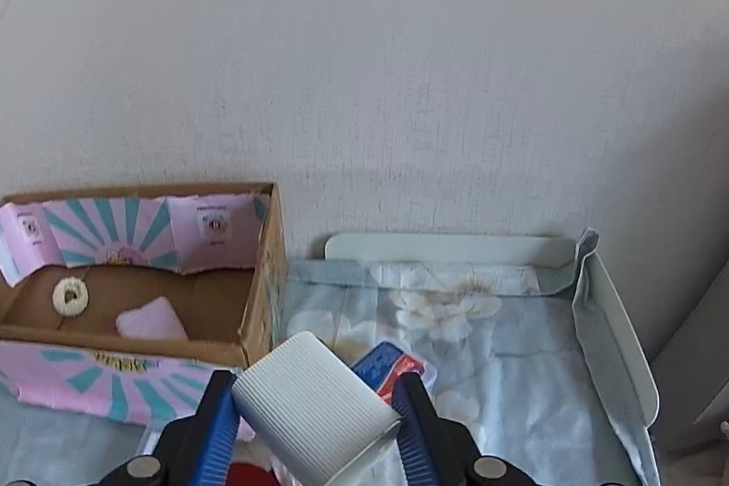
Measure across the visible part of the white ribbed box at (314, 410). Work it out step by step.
Physical span ≈ 2.8 cm
Opposite edges: (272, 452), (353, 373)
Span in pixels = √((353 − 272)² + (452 − 373)²) = 113 px
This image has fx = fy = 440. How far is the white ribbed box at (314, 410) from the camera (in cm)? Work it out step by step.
Depth = focal length × physical span / span in pixels = 440 × 2.8 / 113 = 10.9 cm
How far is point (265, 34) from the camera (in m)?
0.280
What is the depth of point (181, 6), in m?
0.264
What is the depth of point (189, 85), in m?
0.312
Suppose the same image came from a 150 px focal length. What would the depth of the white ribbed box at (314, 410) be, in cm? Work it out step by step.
Depth = focal length × physical span / span in pixels = 150 × 2.8 / 113 = 3.7 cm
